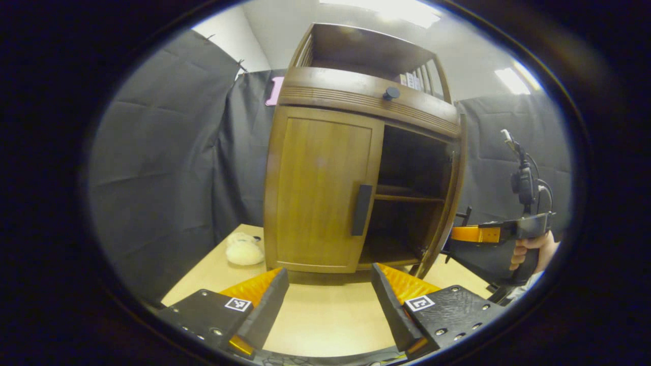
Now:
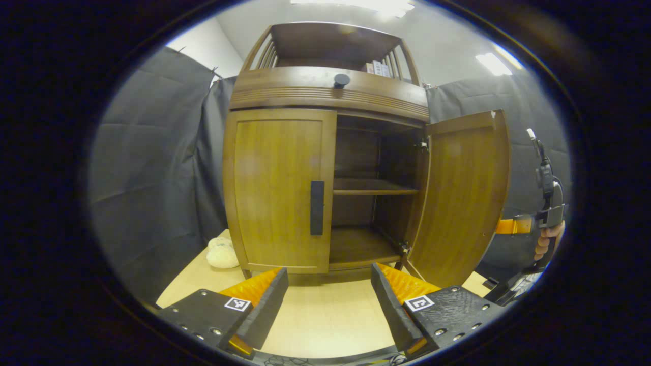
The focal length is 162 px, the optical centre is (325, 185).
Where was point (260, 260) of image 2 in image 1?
[291, 258]
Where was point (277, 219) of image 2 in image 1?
[318, 218]
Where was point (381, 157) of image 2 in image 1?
[406, 166]
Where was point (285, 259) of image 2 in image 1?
[317, 258]
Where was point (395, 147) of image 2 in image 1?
[422, 157]
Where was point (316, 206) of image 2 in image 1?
[360, 207]
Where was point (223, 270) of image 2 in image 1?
[242, 267]
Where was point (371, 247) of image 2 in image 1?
[391, 250]
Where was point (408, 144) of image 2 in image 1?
[436, 157]
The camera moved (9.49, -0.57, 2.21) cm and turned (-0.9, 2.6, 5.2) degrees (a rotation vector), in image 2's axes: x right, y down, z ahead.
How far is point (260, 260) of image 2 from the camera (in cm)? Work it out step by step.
Match in image 1: (291, 258)
Lens distortion: too large to triangulate
Depth by eye ≈ 42.2 cm
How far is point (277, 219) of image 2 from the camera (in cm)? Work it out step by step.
Match in image 1: (318, 218)
Lens distortion: too large to triangulate
Depth by eye ≈ 40.2 cm
